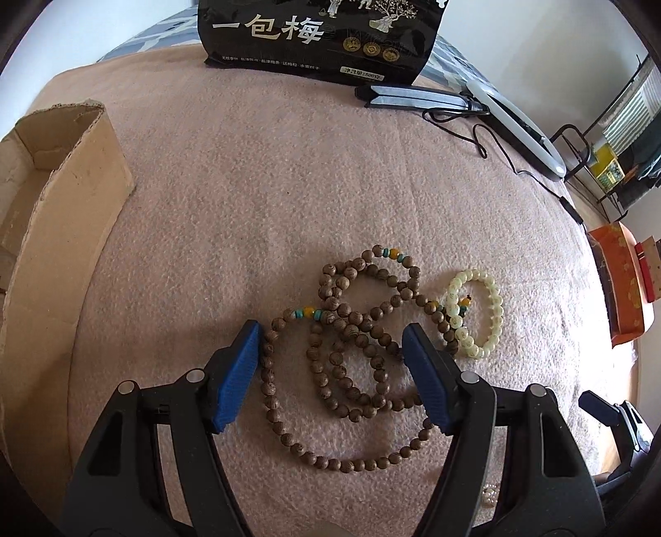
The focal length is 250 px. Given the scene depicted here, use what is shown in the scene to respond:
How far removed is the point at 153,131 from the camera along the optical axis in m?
0.144

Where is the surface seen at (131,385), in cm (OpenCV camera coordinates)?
(-6.9, 4.3, 6.0)

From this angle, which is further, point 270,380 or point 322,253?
point 322,253

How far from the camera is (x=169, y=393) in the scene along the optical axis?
2.55 inches

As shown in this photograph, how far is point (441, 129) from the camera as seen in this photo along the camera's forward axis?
0.767 ft

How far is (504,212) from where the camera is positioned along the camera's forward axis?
204 mm

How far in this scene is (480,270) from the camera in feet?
0.513

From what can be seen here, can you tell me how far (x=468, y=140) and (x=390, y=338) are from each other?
9.45 inches

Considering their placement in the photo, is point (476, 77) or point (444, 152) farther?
point (476, 77)

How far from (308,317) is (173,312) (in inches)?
2.64

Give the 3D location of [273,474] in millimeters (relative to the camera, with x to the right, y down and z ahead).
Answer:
(-27, 98, 84)

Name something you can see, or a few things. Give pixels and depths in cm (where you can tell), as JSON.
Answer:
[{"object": "long brown wooden bead necklace", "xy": [355, 319]}, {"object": "cream bead bracelet", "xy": [495, 303]}, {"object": "pink blanket", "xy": [288, 186], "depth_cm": 15.0}, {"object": "black snack bag", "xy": [322, 32]}, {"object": "open cardboard box", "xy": [62, 231]}, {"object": "ring light", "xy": [516, 120]}]

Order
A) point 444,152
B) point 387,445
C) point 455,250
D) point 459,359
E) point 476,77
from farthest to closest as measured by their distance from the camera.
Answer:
point 476,77, point 444,152, point 455,250, point 459,359, point 387,445

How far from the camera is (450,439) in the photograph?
10.7cm

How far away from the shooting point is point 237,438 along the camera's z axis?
88 mm

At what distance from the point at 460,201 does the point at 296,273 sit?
148 mm

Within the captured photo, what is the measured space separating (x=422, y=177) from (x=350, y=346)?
0.466 ft

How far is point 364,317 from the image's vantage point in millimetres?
116
